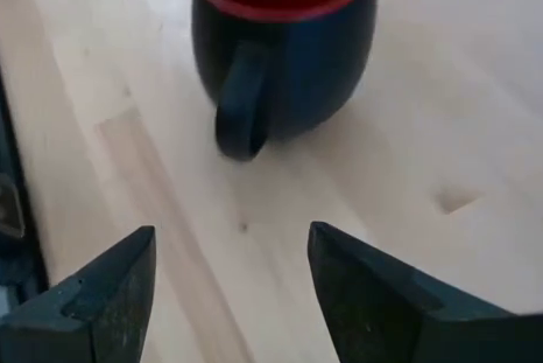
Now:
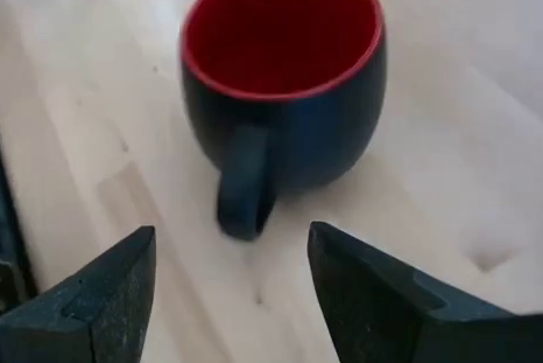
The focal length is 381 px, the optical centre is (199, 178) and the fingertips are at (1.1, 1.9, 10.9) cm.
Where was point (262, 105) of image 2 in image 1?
[263, 24]
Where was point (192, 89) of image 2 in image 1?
[200, 12]
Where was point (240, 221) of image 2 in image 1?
[236, 133]
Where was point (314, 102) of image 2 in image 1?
[311, 25]
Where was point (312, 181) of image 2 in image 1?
[301, 121]
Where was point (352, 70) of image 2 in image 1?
out of view
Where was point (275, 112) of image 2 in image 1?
[275, 31]
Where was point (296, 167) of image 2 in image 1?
[289, 99]
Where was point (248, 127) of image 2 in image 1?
[249, 46]
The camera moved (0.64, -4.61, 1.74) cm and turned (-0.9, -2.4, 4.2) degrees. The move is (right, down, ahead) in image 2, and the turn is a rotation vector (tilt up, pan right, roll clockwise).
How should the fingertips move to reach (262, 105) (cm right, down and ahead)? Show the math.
Match in image 1: (263, 24)
Lens distortion: small
Corrected for the turn = (263, 24) rotated by (0.9, 2.4, -4.2) degrees = (268, 11)
Parallax in y = 11 - 105 = -94 px
Pixels from centre = 11 - 178 = -167 px
Depth = (focal length * move down - pixels from centre * move ahead) / parallax = (381 * (-4.61) - (-167) * 1.74) / (-94) = (-1756.41 - (-290.58)) / (-94) = -1465.83 / (-94) = 15.6 cm
Right of the camera = (x - centre x) * depth / focal length = (262 - 199) * 15.6 / 381 = 2.6 cm
Down from the camera = (y - centre y) * depth / focal length = (105 - 178) * 15.6 / 381 = -3.0 cm
From the fingertips = (right, down, depth) - fingertips = (2.6, -3.0, 15.6) - (1.1, 1.9, 10.9) = (1.5, -4.9, 4.7) cm
Would the fingertips close on that exact spot? no
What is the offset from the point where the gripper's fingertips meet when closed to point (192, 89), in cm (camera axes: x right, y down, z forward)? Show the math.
Match in image 1: (200, 12)
Lens distortion: small
Corrected for the turn = (200, 12) rotated by (0.9, 2.4, -4.2) degrees = (204, 5)
Parallax in y = 5 - 89 = -84 px
Pixels from centre = 5 - 178 = -173 px
Depth = (focal length * move down - pixels from centre * move ahead) / parallax = (381 * (-4.61) - (-173) * 1.74) / (-84) = (-1756.41 - (-301.02)) / (-84) = -1455.39 / (-84) = 17.3 cm
Right of the camera = (x - centre x) * depth / focal length = (192 - 199) * 17.3 / 381 = -0.3 cm
Down from the camera = (y - centre y) * depth / focal length = (89 - 178) * 17.3 / 381 = -4.0 cm
From the fingertips = (right, down, depth) - fingertips = (-0.3, -4.0, 17.3) - (1.1, 1.9, 10.9) = (-1.4, -5.9, 6.4) cm
Would the fingertips close on that exact spot? no
